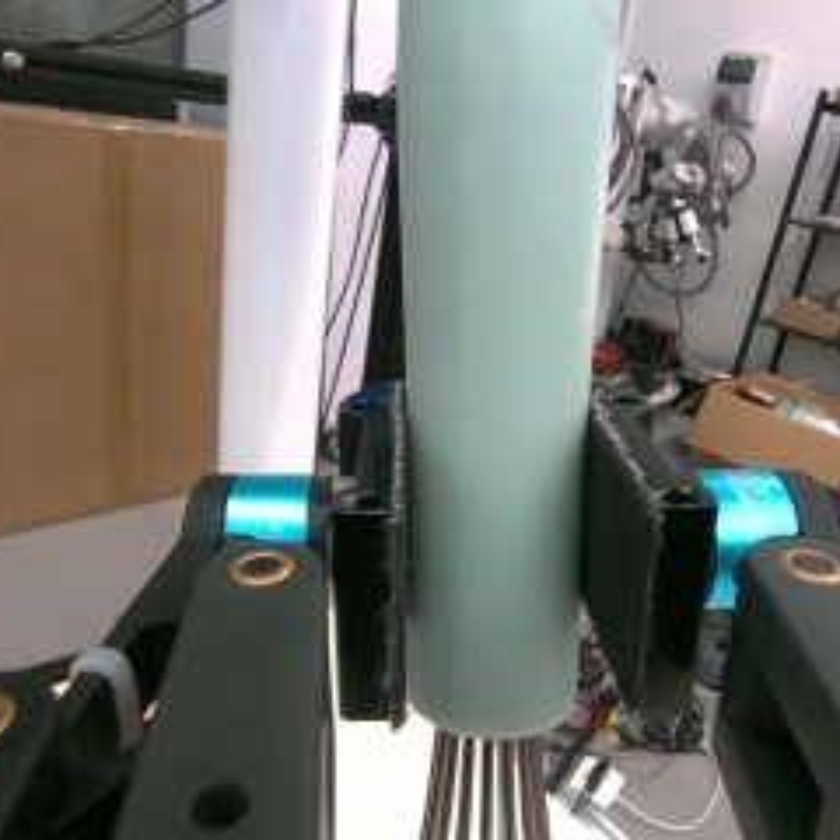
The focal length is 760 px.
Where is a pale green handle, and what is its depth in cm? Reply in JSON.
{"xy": [491, 351], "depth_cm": 8.7}
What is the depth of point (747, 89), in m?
3.062
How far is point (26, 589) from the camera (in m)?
1.506
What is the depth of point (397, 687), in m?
0.082
